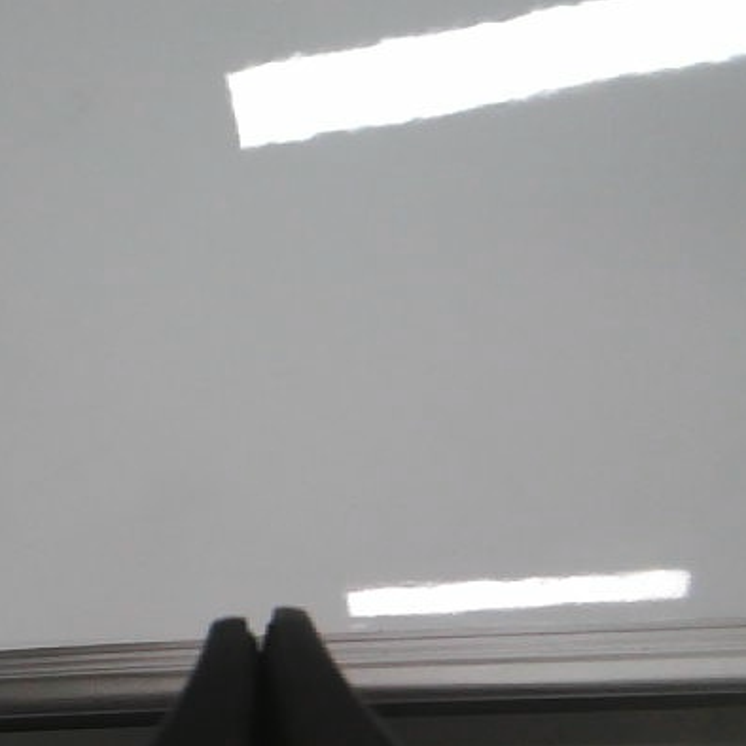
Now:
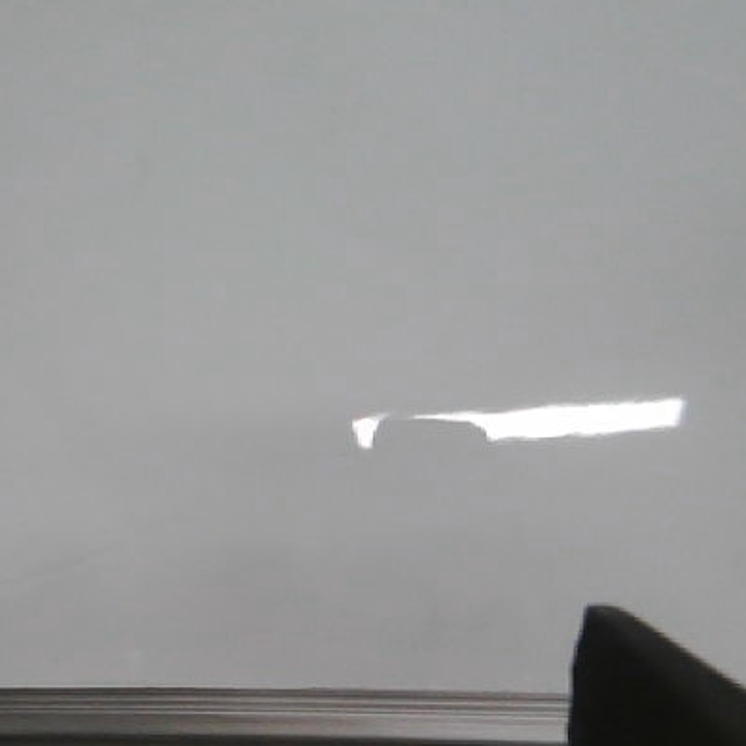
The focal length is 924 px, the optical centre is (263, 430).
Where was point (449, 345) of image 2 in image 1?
[393, 251]
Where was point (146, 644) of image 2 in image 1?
[62, 592]
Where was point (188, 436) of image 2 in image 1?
[116, 360]
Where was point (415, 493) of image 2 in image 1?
[361, 406]
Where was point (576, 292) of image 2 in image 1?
[522, 190]
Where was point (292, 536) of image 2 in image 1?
[227, 461]
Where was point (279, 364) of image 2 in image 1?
[214, 280]
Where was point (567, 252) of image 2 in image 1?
[510, 152]
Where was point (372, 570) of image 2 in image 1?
[315, 494]
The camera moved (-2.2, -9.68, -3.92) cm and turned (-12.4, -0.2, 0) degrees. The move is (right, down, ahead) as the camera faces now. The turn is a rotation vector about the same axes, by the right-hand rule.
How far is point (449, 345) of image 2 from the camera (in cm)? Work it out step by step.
Match in image 1: (393, 251)
Lens distortion: small
Corrected for the turn = (393, 251) rotated by (12.4, 0.2, 0) degrees = (405, 31)
Parallax in y = 31 - 345 = -314 px
Pixels from centre = 31 - 430 = -399 px
Depth = (focal length · move down - pixels from centre · move ahead) / parallax = (924 · (-9.68) - (-399) · (-3.92)) / (-314) = (-8944.32 - 1564.08) / (-314) = -10508.4 / (-314) = 33.5 cm
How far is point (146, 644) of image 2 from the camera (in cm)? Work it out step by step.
Match in image 1: (62, 592)
Lens distortion: small
Corrected for the turn = (62, 592) rotated by (12.4, 0.2, 0) degrees = (68, 390)
Parallax in y = 390 - 644 = -254 px
Pixels from centre = 390 - 430 = -40 px
Depth = (focal length · move down - pixels from centre · move ahead) / parallax = (924 · (-9.68) - (-40) · (-3.92)) / (-254) = (-8944.32 - 156.8) / (-254) = -9101.12 / (-254) = 35.8 cm
